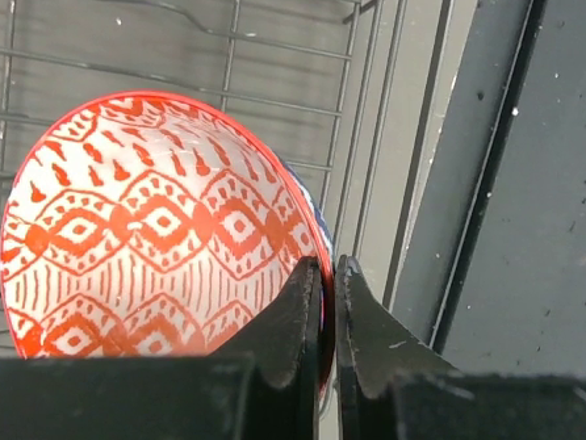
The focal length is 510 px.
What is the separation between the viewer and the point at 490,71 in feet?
1.04

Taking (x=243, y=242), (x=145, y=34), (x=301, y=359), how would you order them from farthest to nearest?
1. (x=145, y=34)
2. (x=243, y=242)
3. (x=301, y=359)

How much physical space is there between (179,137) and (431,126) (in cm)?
18.4

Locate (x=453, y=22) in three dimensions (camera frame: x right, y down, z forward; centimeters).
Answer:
(9.5, -11.6, 29.2)

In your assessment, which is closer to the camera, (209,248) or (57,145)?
(57,145)

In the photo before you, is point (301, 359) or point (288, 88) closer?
point (301, 359)

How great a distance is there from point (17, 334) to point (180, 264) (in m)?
0.06

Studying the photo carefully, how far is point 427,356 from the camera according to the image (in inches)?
3.05

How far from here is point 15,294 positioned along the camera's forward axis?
17.5 centimetres

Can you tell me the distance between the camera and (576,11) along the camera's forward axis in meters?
0.29

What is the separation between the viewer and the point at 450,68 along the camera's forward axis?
0.973 ft

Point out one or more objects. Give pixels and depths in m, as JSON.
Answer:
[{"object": "small bowl", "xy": [150, 230], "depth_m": 0.192}, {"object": "black rail", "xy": [556, 151], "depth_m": 0.306}]

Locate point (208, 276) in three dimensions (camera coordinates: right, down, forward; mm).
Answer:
(-31, 21, 193)

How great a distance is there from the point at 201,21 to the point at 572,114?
22.8 cm

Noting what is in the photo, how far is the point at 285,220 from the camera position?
0.17 meters

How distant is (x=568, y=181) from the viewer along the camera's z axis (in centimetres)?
30.9

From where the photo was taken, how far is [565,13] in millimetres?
292

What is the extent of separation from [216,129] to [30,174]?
6.1cm
